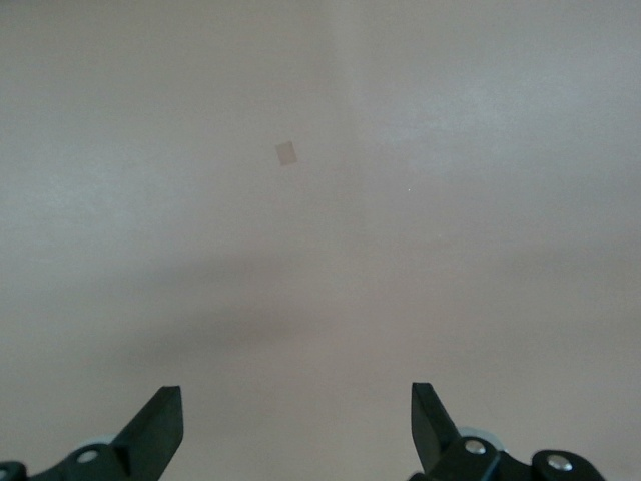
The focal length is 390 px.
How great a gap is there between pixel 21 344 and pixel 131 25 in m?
0.496

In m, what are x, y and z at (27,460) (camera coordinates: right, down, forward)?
(-0.472, 0.343, 0.616)

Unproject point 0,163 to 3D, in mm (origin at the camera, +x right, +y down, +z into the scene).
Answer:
(-459, -115, 547)

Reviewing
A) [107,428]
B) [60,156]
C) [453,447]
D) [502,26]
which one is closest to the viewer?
[453,447]

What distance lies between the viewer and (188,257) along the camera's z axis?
562 millimetres

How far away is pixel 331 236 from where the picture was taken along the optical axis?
21.80 inches

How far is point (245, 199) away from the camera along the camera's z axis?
0.548 metres

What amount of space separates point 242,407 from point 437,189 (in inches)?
17.18

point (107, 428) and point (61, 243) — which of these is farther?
point (107, 428)

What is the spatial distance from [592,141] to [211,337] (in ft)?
1.988

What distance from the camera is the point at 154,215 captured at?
554 mm

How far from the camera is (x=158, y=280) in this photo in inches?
22.39

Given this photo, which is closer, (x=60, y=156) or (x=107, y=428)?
(x=60, y=156)

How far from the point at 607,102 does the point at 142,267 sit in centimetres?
68.6

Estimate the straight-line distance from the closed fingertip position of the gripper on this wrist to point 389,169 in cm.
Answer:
42.1

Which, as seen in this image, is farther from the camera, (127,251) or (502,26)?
(127,251)

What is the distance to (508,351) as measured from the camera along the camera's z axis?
57.4 cm

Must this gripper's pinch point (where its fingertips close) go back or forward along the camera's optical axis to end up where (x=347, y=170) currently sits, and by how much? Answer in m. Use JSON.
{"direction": "forward", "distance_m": 0.375}

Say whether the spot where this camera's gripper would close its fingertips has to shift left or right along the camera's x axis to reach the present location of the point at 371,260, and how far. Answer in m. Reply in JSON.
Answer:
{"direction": "right", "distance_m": 0.078}

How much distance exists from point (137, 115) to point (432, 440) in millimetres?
559

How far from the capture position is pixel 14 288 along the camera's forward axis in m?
0.575

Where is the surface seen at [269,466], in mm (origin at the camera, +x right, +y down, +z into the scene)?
(-85, 351, 612)

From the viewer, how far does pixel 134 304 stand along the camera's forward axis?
1.886 feet

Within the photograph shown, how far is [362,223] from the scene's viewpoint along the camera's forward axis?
550 mm

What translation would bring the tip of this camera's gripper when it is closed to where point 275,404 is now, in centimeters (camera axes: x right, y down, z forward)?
(-6.3, 18.3, 43.1)

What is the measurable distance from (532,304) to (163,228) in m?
0.545

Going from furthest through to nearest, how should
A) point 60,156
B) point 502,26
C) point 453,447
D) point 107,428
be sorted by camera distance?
point 107,428
point 60,156
point 502,26
point 453,447
